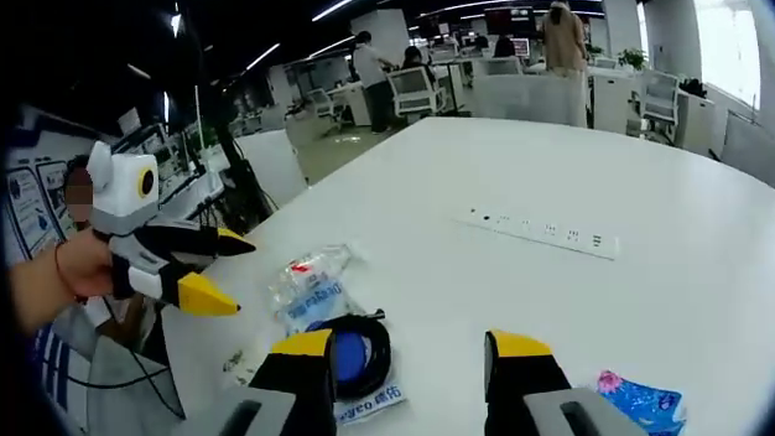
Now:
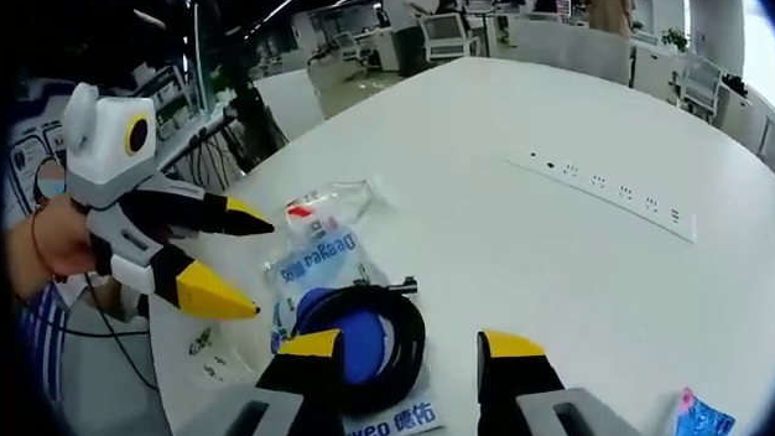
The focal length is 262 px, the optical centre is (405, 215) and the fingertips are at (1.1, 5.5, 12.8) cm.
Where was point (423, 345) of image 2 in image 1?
[389, 350]
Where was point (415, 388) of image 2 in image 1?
[386, 379]
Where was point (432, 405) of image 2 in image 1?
[398, 387]
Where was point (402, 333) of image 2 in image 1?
[377, 345]
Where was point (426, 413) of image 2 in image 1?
[394, 392]
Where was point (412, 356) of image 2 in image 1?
[382, 356]
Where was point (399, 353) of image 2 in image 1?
[375, 357]
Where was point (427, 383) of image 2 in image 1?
[394, 375]
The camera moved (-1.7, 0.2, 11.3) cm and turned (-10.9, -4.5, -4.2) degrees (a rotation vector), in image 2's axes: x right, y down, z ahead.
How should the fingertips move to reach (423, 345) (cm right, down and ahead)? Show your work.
In image 1: (389, 350)
Lens distortion: too large to triangulate
Depth ≈ 16.6 cm
Right of the camera ≈ 1.3 cm
Down from the camera ≈ 9.0 cm
From the fingertips = (right, down, depth) − fingertips = (1.3, 9.0, 16.6) − (1.1, 5.5, 12.8) = (0.2, 3.5, 3.8) cm
Between the fingers? no
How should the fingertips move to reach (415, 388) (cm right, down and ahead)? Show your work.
In image 1: (386, 379)
Lens distortion: large, but it mostly cancels out here
With the camera's turn undone = (386, 379) rotated by (10.9, 4.5, 4.2) degrees = (398, 315)
Shift in y = 315 − 388 = -73 px
Pixels from centre = 315 − 215 = 100 px
Depth = (focal length × move down − pixels from centre × move ahead) ÷ shift = (262 × 0.2 − 100 × 11.3) ÷ (-73) = (52.4 − 1130) ÷ (-73) = -1077.6 ÷ (-73) = 14.8 cm
Right of the camera ≈ 0.7 cm
Down from the camera ≈ 11.6 cm
From the fingertips = (right, down, depth) − fingertips = (0.7, 11.6, 14.8) − (1.1, 5.5, 12.8) = (-0.4, 6.1, 2.0) cm
Between the fingers? no
